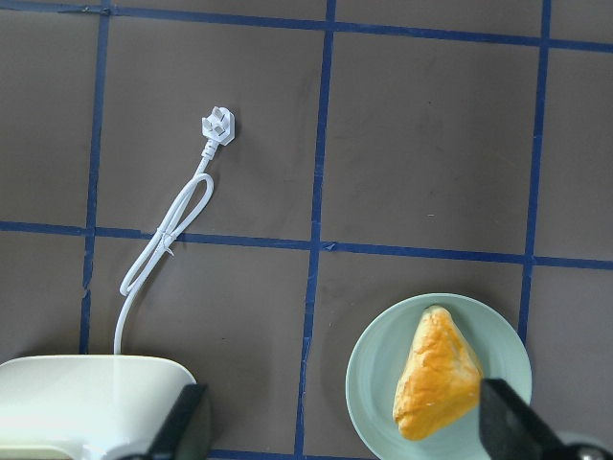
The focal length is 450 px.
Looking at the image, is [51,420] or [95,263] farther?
[95,263]

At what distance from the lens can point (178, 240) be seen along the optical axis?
1.605 ft

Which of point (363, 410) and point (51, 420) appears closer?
point (51, 420)

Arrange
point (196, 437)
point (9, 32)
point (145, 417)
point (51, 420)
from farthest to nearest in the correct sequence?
point (9, 32)
point (145, 417)
point (51, 420)
point (196, 437)

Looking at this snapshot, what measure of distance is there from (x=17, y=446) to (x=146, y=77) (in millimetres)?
363

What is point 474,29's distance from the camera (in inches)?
19.05

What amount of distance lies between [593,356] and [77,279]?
0.580 meters

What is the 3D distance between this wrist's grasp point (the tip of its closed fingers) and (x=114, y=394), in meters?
0.308

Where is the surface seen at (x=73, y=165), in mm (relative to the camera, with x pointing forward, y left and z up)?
(485, 257, 71)

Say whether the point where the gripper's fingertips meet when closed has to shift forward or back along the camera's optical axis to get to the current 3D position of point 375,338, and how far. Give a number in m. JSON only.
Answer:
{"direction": "forward", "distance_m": 0.320}

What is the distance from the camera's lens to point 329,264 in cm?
49.1

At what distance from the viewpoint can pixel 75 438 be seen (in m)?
0.332

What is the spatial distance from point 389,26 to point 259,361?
394 millimetres

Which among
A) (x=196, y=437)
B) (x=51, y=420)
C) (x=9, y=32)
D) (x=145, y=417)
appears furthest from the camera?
(x=9, y=32)

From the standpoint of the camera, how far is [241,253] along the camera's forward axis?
0.490 m

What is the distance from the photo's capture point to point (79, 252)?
1.604 ft

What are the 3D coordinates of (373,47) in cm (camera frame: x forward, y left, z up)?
(48.3, -7.0, 19.8)

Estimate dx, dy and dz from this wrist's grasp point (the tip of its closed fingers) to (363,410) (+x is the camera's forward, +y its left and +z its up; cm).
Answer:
(32.4, -4.8, -13.9)

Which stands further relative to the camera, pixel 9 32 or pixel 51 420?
pixel 9 32

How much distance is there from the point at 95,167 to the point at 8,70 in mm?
140

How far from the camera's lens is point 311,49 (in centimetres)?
48.2

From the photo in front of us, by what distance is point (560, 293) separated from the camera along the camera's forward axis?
49.4 cm

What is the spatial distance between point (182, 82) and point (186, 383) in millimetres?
318

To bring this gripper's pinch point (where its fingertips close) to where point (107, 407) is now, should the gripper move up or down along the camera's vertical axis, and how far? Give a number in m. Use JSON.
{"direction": "down", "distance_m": 0.088}

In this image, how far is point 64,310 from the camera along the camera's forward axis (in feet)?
1.609

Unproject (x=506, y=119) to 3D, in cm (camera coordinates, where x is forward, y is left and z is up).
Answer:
(48.7, -21.6, 12.1)

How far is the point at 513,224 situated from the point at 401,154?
0.146 meters
